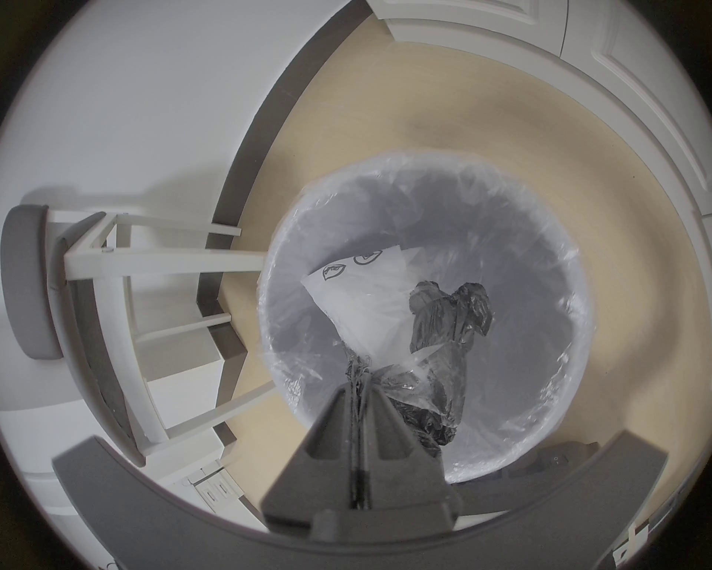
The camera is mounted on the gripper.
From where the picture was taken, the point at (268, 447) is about 26.1 inches away.
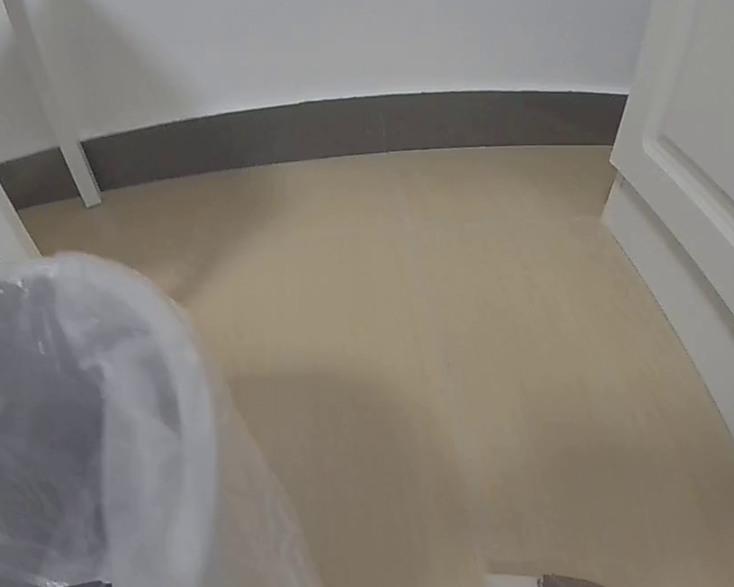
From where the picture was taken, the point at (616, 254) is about 21.9 inches away.
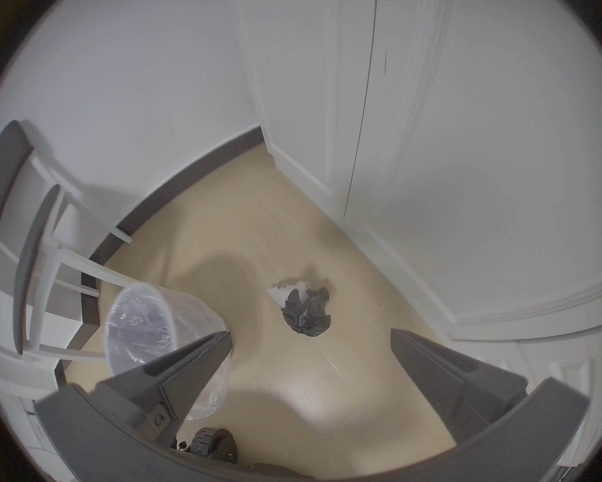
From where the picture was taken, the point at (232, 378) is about 14.4 inches away.
